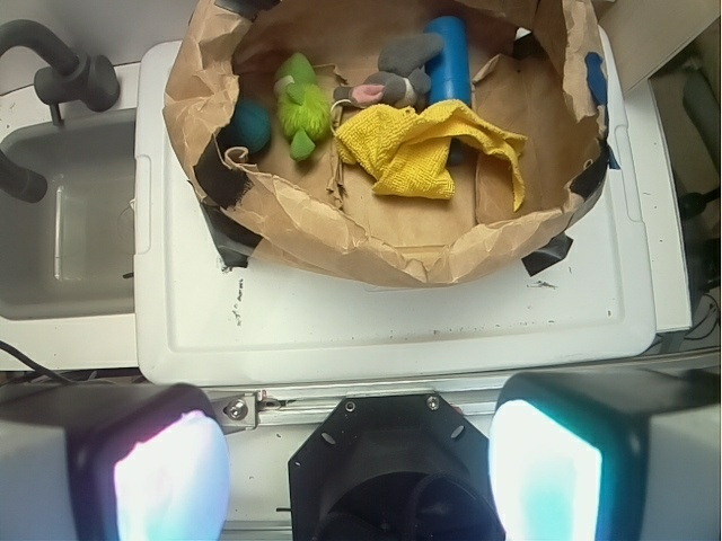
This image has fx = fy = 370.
**Question:** At which pixel can you see the cloth, and how far away, in centimeters?
**Answer:** (423, 147), 24.7 cm

**Question:** Can you see a grey sink? True or false?
**Answer:** True

**Question:** Pixel (588, 362) and the teal ball located at (248, 125): distance, in centimeters?
**Answer:** 30.7 cm

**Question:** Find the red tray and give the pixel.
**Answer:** I can't see the red tray here.

